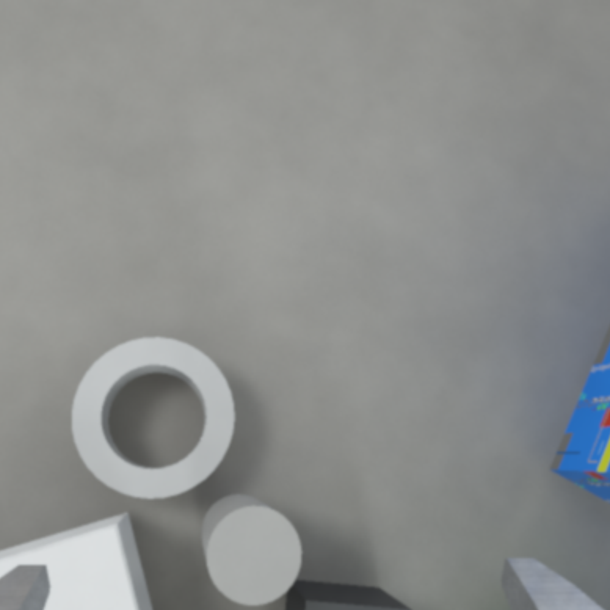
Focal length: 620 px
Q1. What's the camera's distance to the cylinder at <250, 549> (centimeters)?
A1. It's 15.4 cm away.

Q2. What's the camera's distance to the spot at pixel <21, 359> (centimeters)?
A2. It's 20.0 cm away.

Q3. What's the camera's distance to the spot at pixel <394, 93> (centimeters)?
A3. It's 25.0 cm away.

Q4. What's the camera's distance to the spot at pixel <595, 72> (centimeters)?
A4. It's 27.0 cm away.

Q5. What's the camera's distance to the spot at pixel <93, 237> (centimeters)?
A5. It's 21.4 cm away.

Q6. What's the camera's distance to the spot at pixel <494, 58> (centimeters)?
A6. It's 26.2 cm away.

